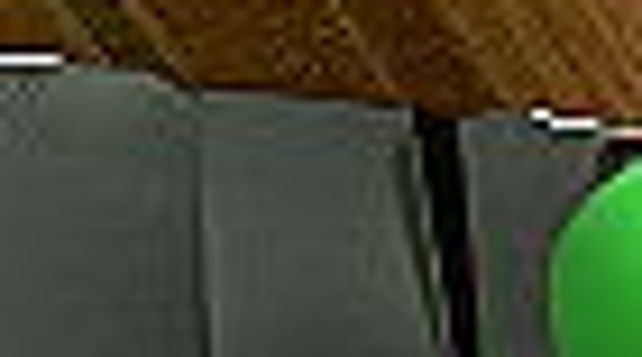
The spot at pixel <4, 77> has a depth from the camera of 48.4 cm.
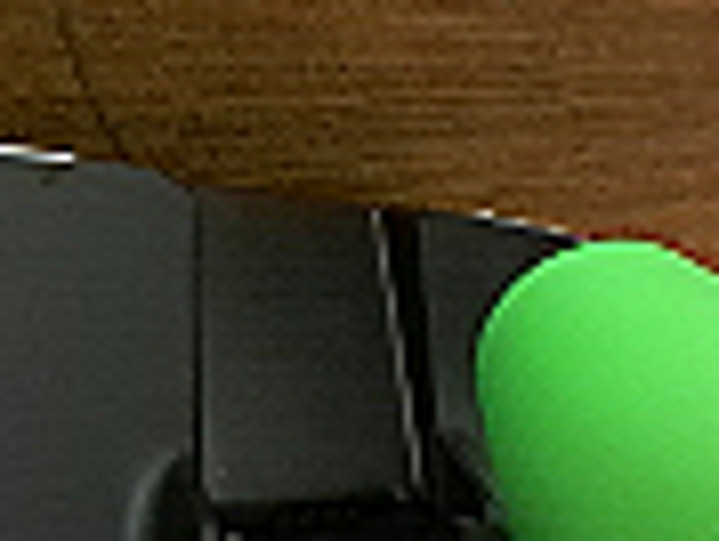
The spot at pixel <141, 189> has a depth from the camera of 48.9 cm.
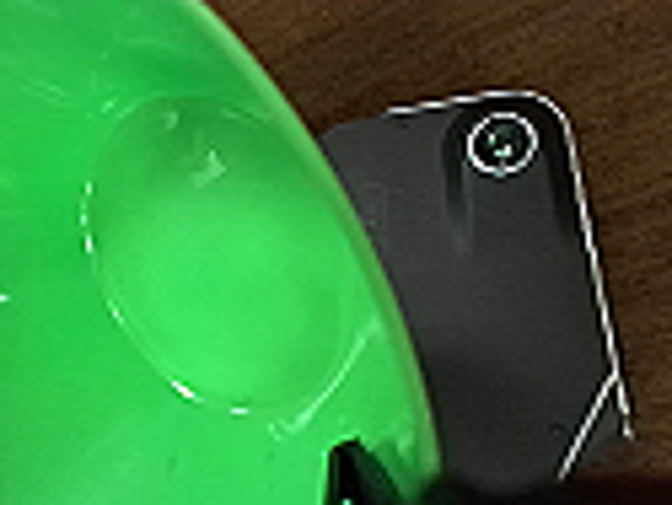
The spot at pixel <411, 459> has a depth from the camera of 11.4 cm.
